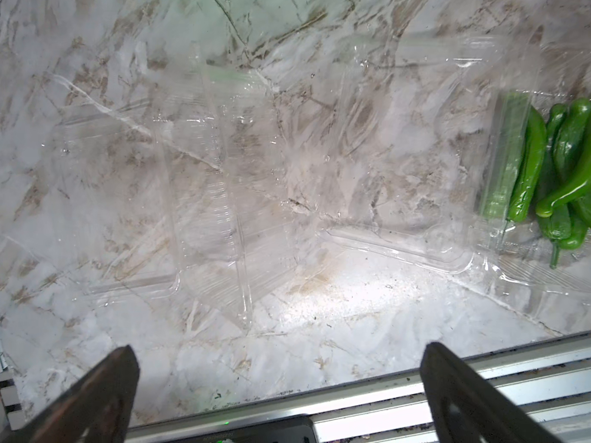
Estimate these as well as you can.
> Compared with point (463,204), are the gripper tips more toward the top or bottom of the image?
bottom
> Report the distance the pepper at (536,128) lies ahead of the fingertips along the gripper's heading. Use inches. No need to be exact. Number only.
7
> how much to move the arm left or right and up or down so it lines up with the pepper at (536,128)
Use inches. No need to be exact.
9 right / 1 up
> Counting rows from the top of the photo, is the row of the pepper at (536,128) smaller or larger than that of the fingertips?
smaller
